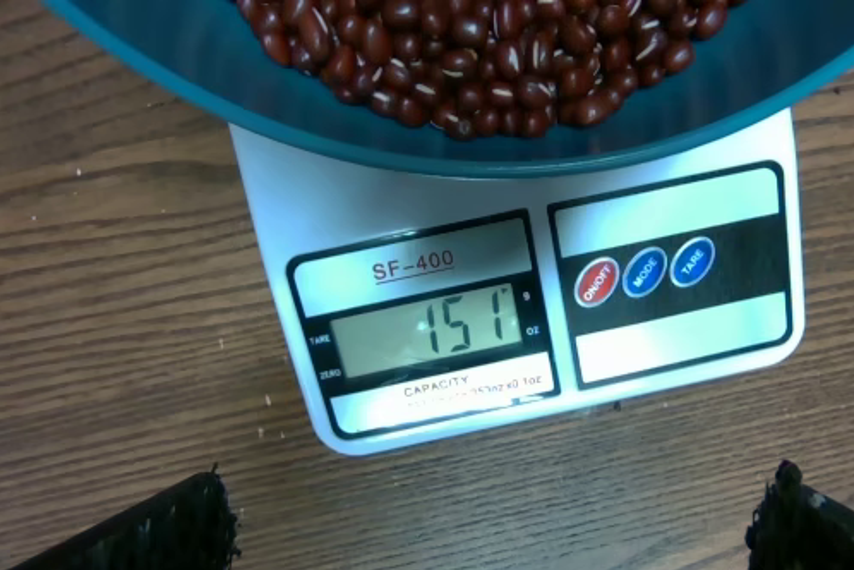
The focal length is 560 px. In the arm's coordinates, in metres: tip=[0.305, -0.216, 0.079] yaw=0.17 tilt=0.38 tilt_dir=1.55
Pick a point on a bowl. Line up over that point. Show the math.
Bowl: at (787, 43)
Going straight down, the gripper lands at: (484, 403)
Offset right in the image ≈ 0.047 m
Offset up in the image ≈ 0.078 m
Image right, in the arm's axes = (cos(yaw), sin(yaw)) = (cos(0.17), sin(0.17)) = (0.986, 0.169)
Image up, in the arm's axes = (-sin(yaw), cos(yaw)) = (-0.169, 0.986)
Move = offset right × image right + offset up × image up = 0.047 × (0.986, 0.169) + 0.078 × (-0.169, 0.986) = (0.033, 0.085) m
Goal = tip + move = (0.305, -0.216) + (0.033, 0.085) = (0.338, -0.131) m
Distance to move = √(0.033² + 0.085²) = 0.091 m
Lined up to begin with (within 0.02 m)? 0.091 ≥ 0.02, so no
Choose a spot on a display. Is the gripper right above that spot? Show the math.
Display: at (453, 325)
Going straight down, the gripper lands at: (484, 403)
Offset right in the image ≈ -0.009 m
Offset up in the image ≈ 0.024 m
Image right, in the arm's axes = (cos(yaw), sin(yaw)) = (cos(0.17), sin(0.17)) = (0.986, 0.169)
Image up, in the arm's axes = (-sin(yaw), cos(yaw)) = (-0.169, 0.986)
Move = offset right × image right + offset up × image up = -0.009 × (0.986, 0.169) + 0.024 × (-0.169, 0.986) = (-0.013, 0.022) m
Goal = tip + move = (0.305, -0.216) + (-0.013, 0.022) = (0.292, -0.194) m
Distance to move = √((-0.013)² + 0.022²) = 0.026 m
Lined up (within 0.02 m)? 0.026 ≥ 0.02, so no
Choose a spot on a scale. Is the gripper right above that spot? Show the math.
Scale: at (494, 303)
Going straight down, the gripper lands at: (484, 403)
Offset right in the image ≈ 0.002 m
Offset up in the image ≈ 0.030 m
Image right, in the arm's axes = (cos(yaw), sin(yaw)) = (cos(0.17), sin(0.17)) = (0.986, 0.169)
Image up, in the arm's axes = (-sin(yaw), cos(yaw)) = (-0.169, 0.986)
Move = offset right × image right + offset up × image up = 0.002 × (0.986, 0.169) + 0.030 × (-0.169, 0.986) = (-0.003, 0.030) m
Goal = tip + move = (0.305, -0.216) + (-0.003, 0.030) = (0.302, -0.186) m
Distance to move = √((-0.003)² + 0.030²) = 0.030 m
Lined up (within 0.02 m)? 0.030 ≥ 0.02, so no
